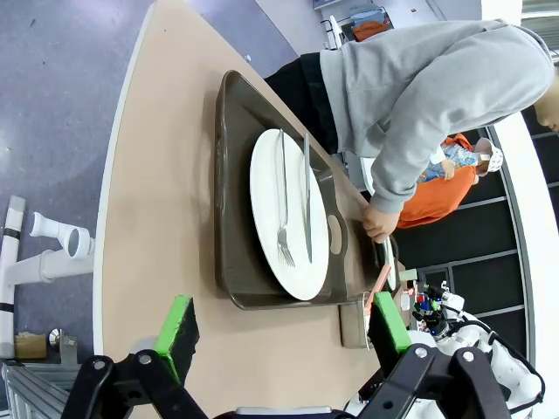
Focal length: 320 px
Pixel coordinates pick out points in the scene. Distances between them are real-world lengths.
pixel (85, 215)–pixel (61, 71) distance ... 60.0cm
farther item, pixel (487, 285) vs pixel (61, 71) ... Pixel (487, 285)
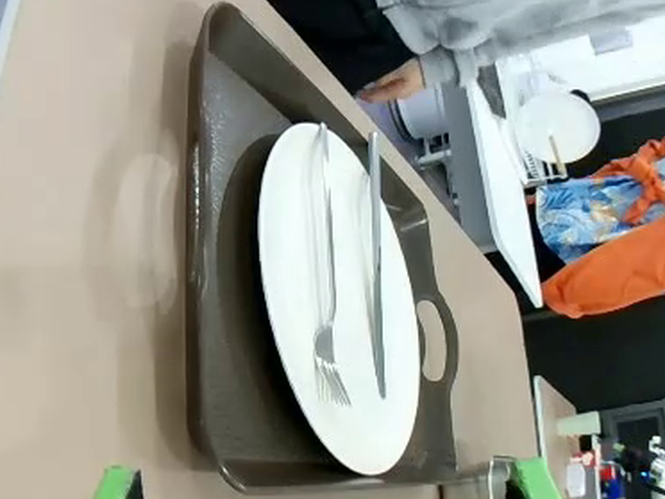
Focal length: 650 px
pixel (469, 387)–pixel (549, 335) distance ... 457.6cm
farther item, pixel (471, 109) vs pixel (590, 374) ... Pixel (590, 374)
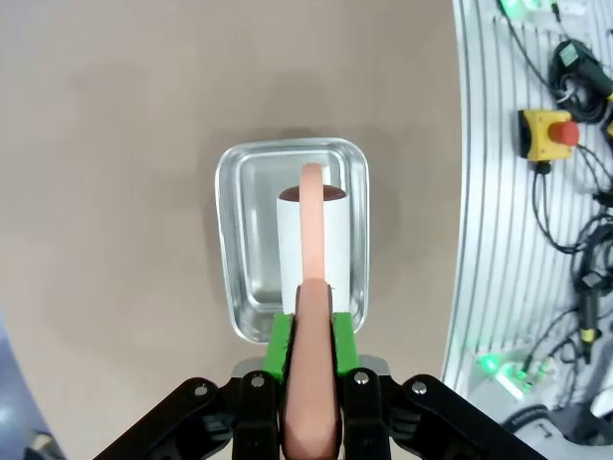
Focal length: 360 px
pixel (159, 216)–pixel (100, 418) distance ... 32.5cm
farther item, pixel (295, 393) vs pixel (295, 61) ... Pixel (295, 61)
